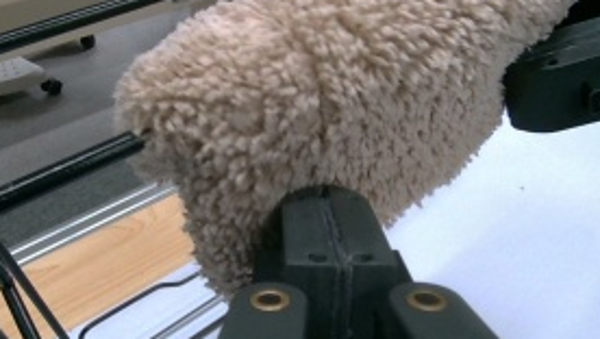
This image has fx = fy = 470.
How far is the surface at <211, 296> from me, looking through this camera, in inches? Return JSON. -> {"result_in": 14}
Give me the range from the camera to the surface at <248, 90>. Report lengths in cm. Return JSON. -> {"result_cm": 10}
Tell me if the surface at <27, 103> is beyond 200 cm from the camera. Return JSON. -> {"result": false}
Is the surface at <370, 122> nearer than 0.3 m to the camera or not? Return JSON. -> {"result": true}
